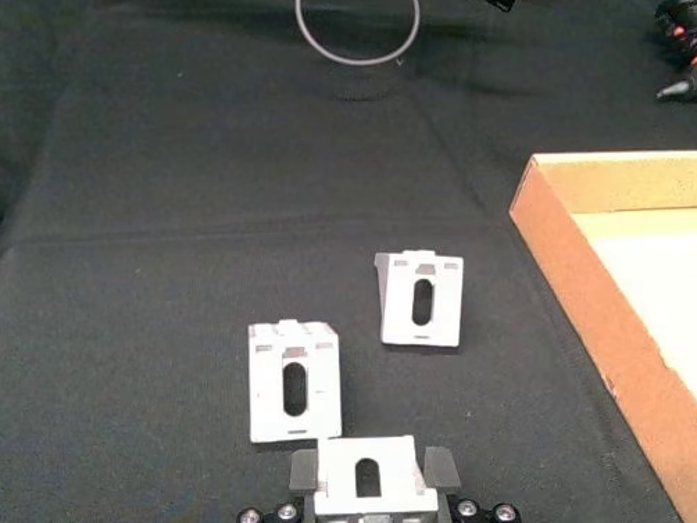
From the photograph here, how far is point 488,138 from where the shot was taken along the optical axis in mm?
375

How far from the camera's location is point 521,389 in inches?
9.46

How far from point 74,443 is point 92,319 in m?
0.058

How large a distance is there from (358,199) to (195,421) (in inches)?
6.21

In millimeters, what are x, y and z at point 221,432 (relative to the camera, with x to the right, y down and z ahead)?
(-49, 67, 209)

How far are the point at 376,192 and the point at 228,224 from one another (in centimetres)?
8.9

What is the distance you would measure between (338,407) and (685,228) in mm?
250

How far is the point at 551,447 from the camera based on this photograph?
22.3 centimetres

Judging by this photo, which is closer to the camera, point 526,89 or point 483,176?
point 483,176

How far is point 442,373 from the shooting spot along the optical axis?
0.790 feet

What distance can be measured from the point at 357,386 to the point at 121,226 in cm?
14.7

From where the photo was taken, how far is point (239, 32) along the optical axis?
435mm

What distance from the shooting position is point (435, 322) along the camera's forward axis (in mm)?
244

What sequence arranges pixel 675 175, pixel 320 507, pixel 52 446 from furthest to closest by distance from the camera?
pixel 675 175 → pixel 52 446 → pixel 320 507

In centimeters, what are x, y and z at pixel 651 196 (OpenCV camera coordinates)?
(18.0, -3.8, 32.9)

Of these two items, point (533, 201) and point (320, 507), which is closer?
point (320, 507)

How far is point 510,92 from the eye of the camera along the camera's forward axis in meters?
0.423

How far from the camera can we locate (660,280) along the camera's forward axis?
0.297 metres

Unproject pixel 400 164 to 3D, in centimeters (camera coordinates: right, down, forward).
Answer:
(3.2, -6.0, 34.2)

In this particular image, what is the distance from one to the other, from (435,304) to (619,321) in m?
0.078

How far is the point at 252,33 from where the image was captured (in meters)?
0.435

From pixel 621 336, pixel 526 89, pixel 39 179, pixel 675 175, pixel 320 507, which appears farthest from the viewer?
pixel 526 89

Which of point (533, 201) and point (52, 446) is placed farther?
point (533, 201)
